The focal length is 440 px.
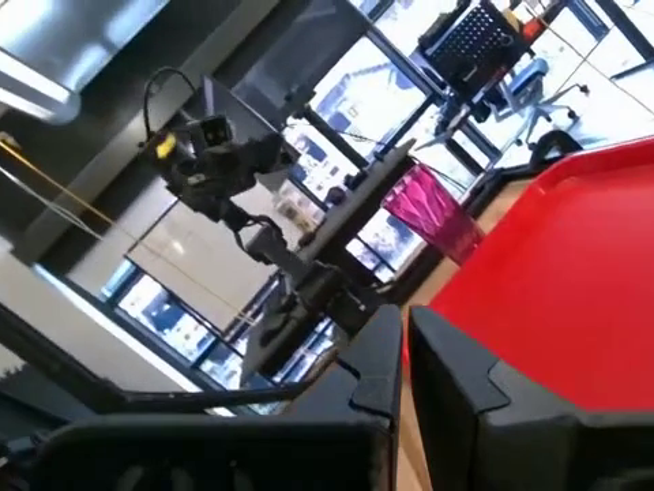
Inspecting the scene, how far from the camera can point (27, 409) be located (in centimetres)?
256.4

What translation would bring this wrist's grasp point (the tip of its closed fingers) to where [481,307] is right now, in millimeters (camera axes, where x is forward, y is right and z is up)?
(420, 170, -57)

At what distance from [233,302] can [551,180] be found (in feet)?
9.927

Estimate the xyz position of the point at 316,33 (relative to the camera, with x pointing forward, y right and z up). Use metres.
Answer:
(3.486, -0.072, 1.667)

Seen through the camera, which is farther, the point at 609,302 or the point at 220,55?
the point at 220,55

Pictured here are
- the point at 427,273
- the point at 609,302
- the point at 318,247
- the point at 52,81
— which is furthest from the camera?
the point at 52,81

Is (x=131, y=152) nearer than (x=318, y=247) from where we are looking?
No

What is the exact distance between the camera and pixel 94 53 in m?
2.917

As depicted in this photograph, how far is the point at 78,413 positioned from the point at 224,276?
48.27 inches

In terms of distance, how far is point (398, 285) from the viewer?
31.76 inches

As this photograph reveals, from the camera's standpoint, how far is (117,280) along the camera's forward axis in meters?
3.511

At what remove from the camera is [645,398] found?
26.5 cm

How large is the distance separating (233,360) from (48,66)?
2.336 m

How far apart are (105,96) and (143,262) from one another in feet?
4.092

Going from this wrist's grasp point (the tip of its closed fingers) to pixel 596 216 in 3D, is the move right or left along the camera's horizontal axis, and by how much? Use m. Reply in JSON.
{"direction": "right", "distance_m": 0.273}

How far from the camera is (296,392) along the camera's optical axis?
77.6cm

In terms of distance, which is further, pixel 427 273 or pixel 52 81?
pixel 52 81

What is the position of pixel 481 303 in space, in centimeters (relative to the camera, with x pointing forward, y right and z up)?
(53.6, 19.4, -7.2)

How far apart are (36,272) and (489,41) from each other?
338.8 cm

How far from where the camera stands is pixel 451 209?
2.121ft

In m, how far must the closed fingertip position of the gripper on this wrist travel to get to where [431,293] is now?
0.619

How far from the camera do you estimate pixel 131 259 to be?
3343 mm

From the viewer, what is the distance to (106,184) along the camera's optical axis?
341.9 centimetres

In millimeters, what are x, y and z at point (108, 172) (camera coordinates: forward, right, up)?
(3411, -1608, 540)

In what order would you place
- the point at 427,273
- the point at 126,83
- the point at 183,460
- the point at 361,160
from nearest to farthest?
the point at 183,460 < the point at 427,273 < the point at 361,160 < the point at 126,83

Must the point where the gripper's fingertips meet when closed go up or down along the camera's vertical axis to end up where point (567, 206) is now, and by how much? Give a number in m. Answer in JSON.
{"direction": "up", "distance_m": 0.067}

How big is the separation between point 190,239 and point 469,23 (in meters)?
2.335
